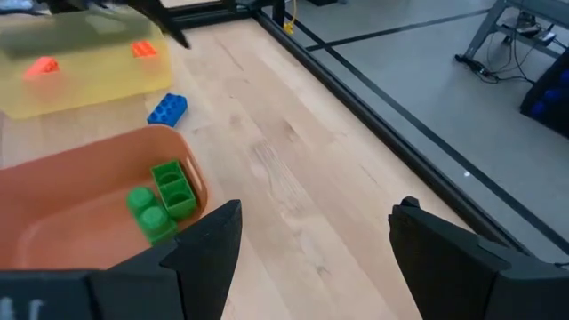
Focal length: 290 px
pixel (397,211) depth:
0.10m
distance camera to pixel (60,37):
0.50m
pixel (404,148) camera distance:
0.42m
